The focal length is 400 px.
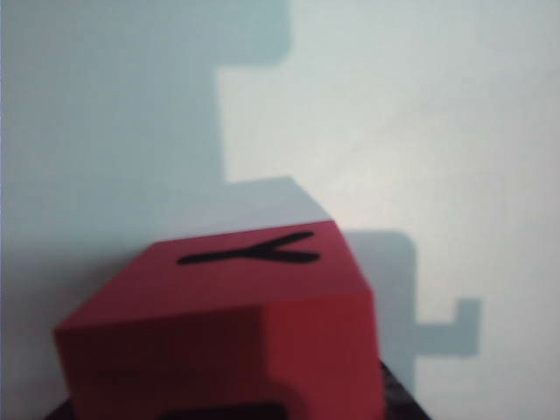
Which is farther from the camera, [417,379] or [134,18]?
[417,379]

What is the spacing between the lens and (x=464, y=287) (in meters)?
0.115

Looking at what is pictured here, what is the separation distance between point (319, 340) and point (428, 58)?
0.255 ft

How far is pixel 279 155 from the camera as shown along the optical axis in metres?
0.106

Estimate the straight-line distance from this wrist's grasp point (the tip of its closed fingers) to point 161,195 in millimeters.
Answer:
51

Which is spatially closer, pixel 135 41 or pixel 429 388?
pixel 135 41

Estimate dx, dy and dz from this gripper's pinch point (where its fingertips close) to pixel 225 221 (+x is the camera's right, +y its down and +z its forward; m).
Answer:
(-0.008, -0.035, 0.015)

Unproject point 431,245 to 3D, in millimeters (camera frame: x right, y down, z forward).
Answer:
(41, 10, 112)

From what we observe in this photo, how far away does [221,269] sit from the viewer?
3.17 inches

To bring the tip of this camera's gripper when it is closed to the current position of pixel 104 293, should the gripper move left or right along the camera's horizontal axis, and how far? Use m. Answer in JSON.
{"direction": "left", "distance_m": 0.025}

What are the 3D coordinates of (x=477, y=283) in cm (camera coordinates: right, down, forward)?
(5.4, 2.1, 11.5)

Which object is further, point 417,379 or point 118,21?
point 417,379

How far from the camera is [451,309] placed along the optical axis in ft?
0.381

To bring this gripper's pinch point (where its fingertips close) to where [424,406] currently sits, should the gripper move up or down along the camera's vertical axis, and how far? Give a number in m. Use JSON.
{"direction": "down", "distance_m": 0.022}

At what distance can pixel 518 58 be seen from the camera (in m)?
0.102

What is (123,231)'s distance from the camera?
11.0cm

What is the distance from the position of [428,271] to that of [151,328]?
8.0 cm

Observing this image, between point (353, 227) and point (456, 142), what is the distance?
3.6 cm

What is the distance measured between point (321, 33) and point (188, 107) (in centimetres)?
3.9

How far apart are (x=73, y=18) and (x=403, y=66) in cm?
8.4

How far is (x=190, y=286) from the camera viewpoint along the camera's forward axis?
73 mm

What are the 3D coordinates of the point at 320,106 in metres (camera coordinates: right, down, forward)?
(0.009, -0.027, 0.104)

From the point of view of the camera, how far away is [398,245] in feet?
0.367

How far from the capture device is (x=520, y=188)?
0.109 meters

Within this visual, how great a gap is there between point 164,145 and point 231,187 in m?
0.021
